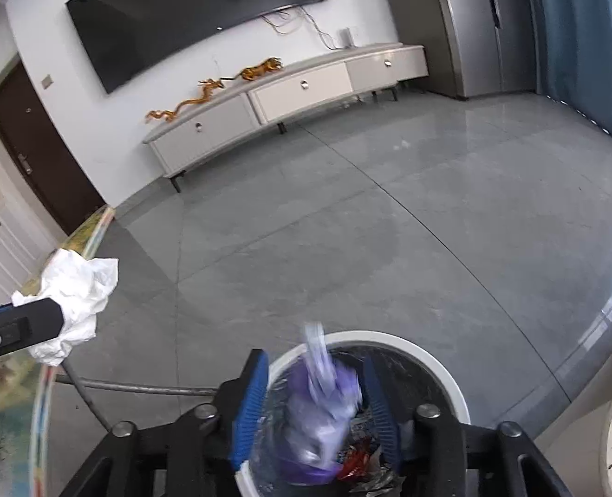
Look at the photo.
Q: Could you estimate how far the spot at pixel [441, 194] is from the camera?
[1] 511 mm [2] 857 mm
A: 2
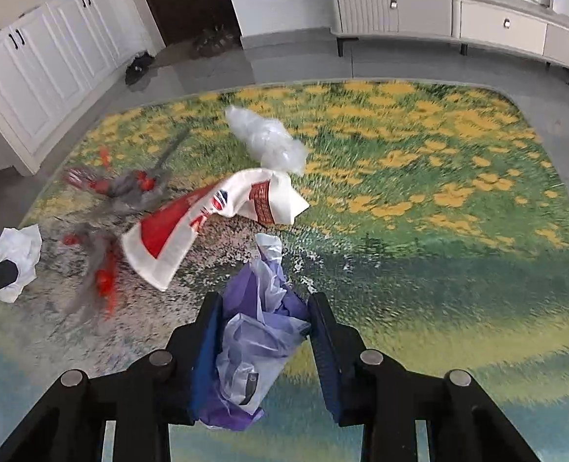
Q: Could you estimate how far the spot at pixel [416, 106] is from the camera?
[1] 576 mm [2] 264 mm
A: 2
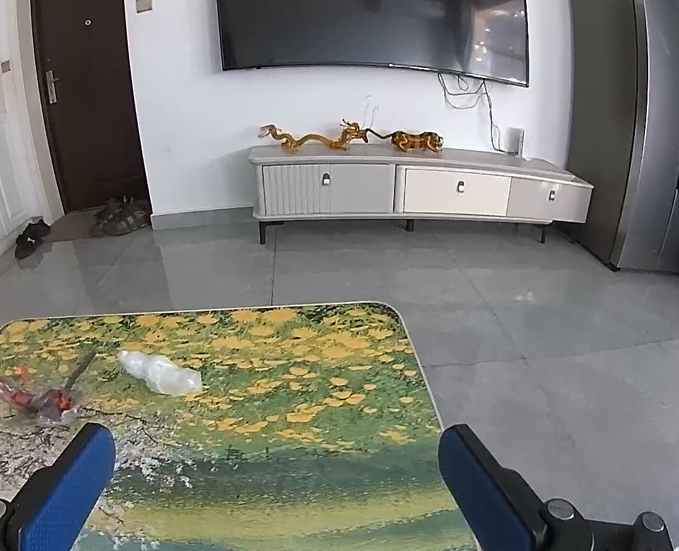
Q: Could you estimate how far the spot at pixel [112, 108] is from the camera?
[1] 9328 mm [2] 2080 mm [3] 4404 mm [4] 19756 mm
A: 2
